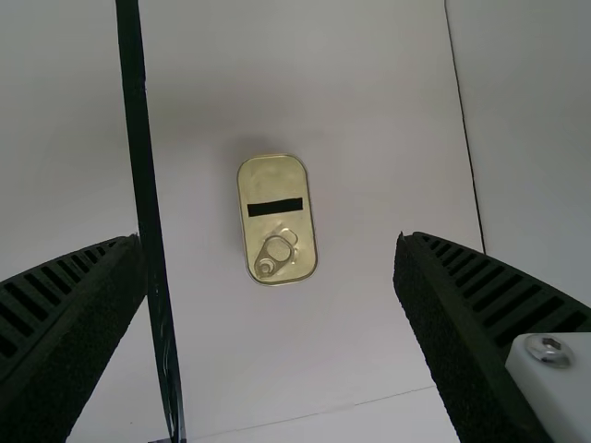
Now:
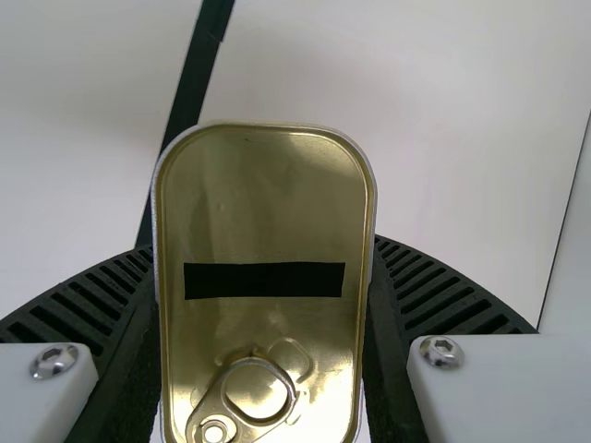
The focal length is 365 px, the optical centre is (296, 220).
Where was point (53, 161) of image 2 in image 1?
[62, 210]
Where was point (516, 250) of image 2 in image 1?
[432, 141]
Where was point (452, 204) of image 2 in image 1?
[365, 126]
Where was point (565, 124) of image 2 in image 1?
[430, 31]
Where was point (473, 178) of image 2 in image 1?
[373, 101]
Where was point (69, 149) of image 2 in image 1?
[70, 197]
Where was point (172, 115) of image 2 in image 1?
[131, 146]
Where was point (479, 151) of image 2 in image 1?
[370, 79]
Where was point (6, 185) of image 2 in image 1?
[38, 238]
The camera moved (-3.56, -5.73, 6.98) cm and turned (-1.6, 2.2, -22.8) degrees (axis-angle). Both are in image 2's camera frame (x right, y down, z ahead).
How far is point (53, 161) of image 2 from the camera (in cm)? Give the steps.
Match in image 1: (62, 210)
Lens distortion: small
Without the rotation = (62, 210) rotated by (1.6, -2.2, 22.8) degrees = (66, 104)
Disparity in y = 104 − 161 = -57 px
Pixels from centre = 104 − 220 = -116 px
Depth = (focal length × move down − pixels from centre × move ahead) ÷ disparity = (365 × (-5.73) − (-116) × 6.98) ÷ (-57) = (-2091.45 − (-809.68)) ÷ (-57) = -1281.77 ÷ (-57) = 22.5 cm
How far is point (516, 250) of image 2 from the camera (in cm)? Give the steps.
Match in image 1: (432, 141)
Lens distortion: small
Without the rotation = (432, 141) rotated by (1.6, -2.2, 22.8) degrees = (439, 187)
Disparity in x = 439 − 516 = -77 px
Pixels from centre = 439 − 296 = 143 px
Depth = (focal length × move right − pixels from centre × move ahead) ÷ disparity = (365 × (-3.56) − 143 × 6.98) ÷ (-77) = (-1299.4 − 998.14) ÷ (-77) = -2297.54 ÷ (-77) = 29.8 cm
